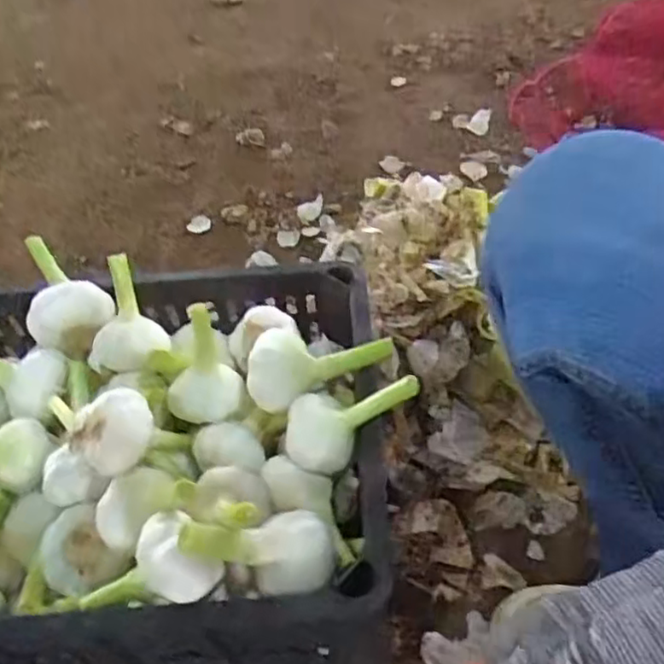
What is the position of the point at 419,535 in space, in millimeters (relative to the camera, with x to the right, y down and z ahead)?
(82, 192, 609)

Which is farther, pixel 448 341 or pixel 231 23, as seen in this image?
pixel 231 23

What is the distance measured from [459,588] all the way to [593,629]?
14.59 inches

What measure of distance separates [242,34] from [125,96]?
1.022ft

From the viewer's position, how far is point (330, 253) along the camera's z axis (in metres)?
0.680

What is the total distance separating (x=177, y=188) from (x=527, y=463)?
0.669 meters

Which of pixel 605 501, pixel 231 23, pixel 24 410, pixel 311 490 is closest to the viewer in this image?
pixel 605 501

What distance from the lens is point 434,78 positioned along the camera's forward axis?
1209mm

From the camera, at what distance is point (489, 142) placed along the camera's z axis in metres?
1.086

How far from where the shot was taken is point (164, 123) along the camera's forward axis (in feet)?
3.593

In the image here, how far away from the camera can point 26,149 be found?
3.573ft

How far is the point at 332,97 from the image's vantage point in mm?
1233

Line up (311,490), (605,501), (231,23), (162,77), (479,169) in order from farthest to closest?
(231,23)
(162,77)
(479,169)
(311,490)
(605,501)

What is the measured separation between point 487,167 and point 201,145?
1.531 ft

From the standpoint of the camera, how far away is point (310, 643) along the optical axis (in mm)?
544

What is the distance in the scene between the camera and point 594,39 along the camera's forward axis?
124.8cm

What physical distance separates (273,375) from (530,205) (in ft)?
0.710

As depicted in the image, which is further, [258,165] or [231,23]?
[231,23]

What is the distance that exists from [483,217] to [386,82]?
672 mm

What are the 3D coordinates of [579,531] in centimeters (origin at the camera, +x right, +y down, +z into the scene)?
(23.1, 18.6, 60.3)

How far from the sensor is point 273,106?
3.786 ft

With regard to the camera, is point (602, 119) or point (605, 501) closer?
point (605, 501)

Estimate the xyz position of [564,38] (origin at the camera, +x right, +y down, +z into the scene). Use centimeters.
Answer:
(52.9, -66.7, 147.3)
